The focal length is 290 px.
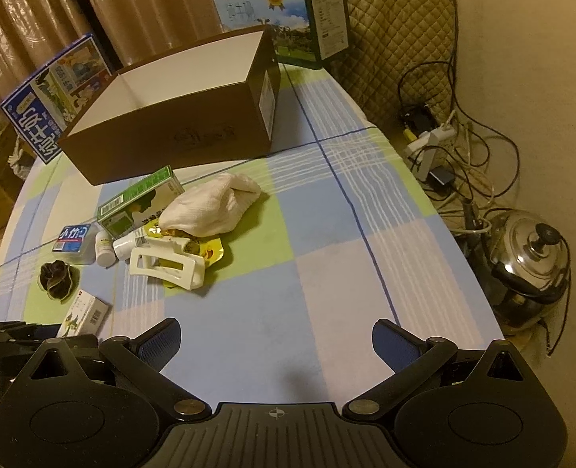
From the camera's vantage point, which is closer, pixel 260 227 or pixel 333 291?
pixel 333 291

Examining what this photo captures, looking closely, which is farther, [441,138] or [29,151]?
[29,151]

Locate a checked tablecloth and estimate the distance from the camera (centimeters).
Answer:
(317, 254), 29.8 centimeters

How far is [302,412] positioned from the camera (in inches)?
2.11

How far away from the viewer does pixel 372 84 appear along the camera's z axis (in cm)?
72.9

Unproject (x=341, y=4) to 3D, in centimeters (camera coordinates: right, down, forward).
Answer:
(10.9, -45.5, 45.3)

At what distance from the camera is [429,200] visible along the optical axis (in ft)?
1.015

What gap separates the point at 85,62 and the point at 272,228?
636 mm

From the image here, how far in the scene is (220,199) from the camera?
0.964 feet

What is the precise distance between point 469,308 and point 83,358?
0.931ft

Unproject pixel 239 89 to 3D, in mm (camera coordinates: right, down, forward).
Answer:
(-53, -166, 310)

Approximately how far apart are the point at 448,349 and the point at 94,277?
40.8 centimetres

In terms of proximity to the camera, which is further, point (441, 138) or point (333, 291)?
point (441, 138)

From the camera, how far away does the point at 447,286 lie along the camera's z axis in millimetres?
249

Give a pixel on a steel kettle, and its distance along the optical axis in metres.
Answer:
(530, 262), 0.385 metres

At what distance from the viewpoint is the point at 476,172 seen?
71.5 centimetres

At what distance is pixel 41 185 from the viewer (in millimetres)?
520

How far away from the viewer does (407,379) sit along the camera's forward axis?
6.5 cm

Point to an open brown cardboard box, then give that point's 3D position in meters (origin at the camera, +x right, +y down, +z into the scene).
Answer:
[181,111], at (-0.130, -0.155, 0.331)

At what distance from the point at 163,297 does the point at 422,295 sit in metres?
0.265
